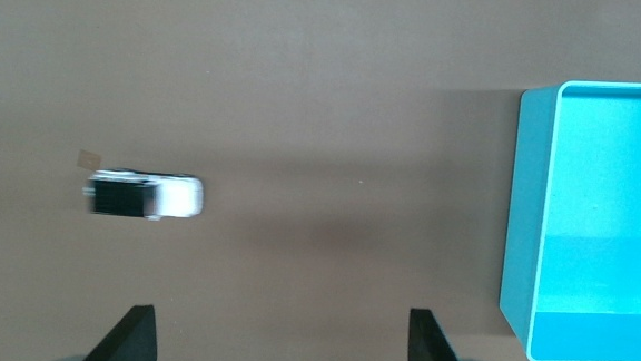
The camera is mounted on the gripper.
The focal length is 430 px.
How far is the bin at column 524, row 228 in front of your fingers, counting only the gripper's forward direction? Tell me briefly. 343 mm in the pointing direction.
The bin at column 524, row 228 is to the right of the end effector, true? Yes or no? Yes
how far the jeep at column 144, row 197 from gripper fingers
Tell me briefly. 362 mm.
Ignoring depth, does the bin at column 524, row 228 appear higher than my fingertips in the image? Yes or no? Yes.
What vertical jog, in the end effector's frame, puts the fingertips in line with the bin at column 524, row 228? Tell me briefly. Shift 61 mm down.
